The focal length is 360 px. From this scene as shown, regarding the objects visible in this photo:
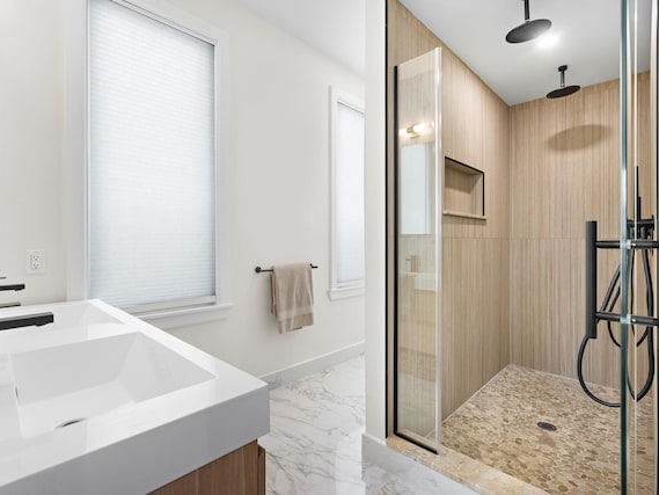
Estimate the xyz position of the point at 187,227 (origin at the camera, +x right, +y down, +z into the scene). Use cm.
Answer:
(-85, -12, 211)

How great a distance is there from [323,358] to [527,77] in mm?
2416

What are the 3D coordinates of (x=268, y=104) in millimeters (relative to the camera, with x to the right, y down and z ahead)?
(-433, -996, 2519)

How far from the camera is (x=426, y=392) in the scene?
69.1 inches

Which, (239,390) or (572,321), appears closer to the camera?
(239,390)

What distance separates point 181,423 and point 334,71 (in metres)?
3.07

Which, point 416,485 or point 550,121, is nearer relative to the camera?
point 416,485

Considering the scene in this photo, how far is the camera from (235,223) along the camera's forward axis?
2.33 metres

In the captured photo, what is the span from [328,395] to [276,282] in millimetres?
867

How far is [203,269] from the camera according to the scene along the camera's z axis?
7.18 ft

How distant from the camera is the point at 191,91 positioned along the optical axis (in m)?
2.13

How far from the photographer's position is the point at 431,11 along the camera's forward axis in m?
1.83

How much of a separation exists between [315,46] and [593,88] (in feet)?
6.36

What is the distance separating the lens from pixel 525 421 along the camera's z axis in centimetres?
222

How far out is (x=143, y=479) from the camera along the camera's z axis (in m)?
0.49

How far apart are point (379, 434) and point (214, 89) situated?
2.17 m

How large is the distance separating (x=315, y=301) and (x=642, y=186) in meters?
2.19

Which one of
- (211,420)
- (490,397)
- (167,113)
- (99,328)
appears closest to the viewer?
(211,420)

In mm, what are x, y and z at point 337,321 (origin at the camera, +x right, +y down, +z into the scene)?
(65, 645, 3161)

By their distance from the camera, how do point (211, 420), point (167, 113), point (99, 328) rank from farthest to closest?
point (167, 113)
point (99, 328)
point (211, 420)

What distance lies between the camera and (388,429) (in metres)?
1.77

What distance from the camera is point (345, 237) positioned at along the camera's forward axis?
3.26 m
